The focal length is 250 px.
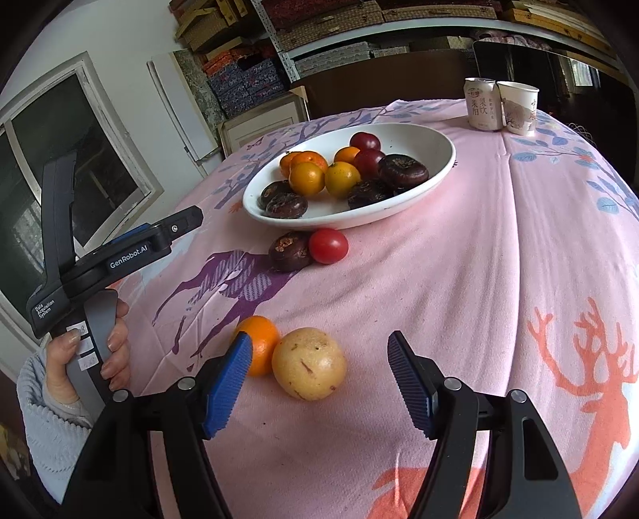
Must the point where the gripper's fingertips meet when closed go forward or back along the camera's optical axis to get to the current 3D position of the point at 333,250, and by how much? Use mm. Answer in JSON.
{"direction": "forward", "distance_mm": 64}

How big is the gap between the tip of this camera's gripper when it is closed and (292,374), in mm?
25

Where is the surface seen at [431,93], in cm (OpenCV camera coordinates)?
(49.5, -80.2, 80.4)

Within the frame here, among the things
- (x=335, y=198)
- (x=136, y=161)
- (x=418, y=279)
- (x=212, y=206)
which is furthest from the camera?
(x=136, y=161)

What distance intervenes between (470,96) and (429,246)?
31.4 cm

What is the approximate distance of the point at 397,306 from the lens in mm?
157

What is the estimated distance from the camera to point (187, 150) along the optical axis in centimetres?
122.8

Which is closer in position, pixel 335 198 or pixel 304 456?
pixel 304 456

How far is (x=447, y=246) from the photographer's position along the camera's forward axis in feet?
0.567

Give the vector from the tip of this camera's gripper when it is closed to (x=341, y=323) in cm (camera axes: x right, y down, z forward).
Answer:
(1.3, -0.2, 3.5)

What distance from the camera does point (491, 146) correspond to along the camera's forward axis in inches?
9.73

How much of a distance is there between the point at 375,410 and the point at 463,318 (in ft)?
0.246

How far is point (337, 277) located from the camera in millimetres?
194

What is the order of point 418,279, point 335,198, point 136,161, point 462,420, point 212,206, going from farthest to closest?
point 136,161 → point 212,206 → point 335,198 → point 418,279 → point 462,420

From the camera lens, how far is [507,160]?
0.706 ft

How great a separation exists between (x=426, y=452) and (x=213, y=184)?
583mm

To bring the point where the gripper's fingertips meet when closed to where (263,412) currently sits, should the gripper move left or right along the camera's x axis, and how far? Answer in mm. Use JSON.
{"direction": "left", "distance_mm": 37}

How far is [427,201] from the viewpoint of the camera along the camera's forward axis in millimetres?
215

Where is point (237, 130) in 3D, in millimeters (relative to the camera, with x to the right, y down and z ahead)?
(-512, -867, 1265)

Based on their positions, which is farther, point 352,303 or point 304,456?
point 352,303

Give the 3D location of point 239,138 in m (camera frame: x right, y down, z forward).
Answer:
(-0.499, -0.820, 1.293)

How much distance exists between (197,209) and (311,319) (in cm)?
13.0

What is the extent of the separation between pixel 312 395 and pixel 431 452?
2.75 inches

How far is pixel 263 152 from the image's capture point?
54.3cm

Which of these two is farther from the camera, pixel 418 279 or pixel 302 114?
pixel 302 114

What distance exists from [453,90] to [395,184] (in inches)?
41.84

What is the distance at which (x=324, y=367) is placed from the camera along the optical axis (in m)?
0.119
